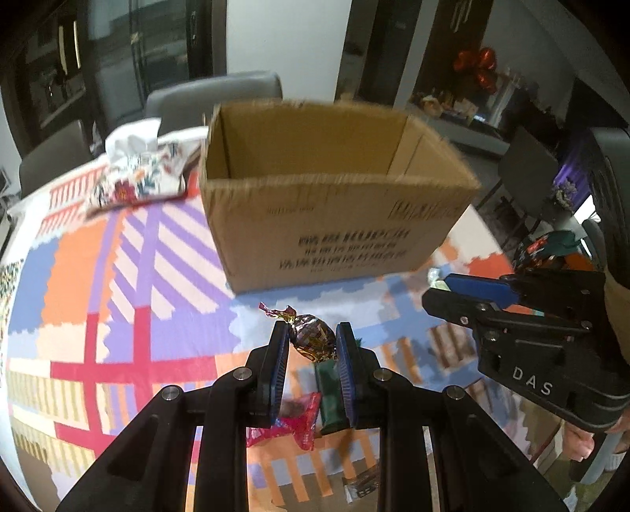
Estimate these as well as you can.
I'd like to know which is nearer the camera: the floral tissue pack at (138, 173) or the red wrapped candy at (295, 421).
=> The red wrapped candy
Tell me the distance from the camera to pixel (363, 140).
=> 273 mm
Tell me the distance from the viewpoint to pixel (425, 153).
=> 243 mm
Compute the depth of the open cardboard box at (334, 220) in camera coordinates.
=> 179 mm
Say which is more distant from the camera: the dark green packet at (330, 397) or the foil-wrapped round candy at (313, 340).
=> The dark green packet
what is distance between the floral tissue pack at (138, 173) and the red wrapped candy at (295, 421)
=> 387 mm
For this image, determine the depth of pixel (305, 360).
=> 229 mm
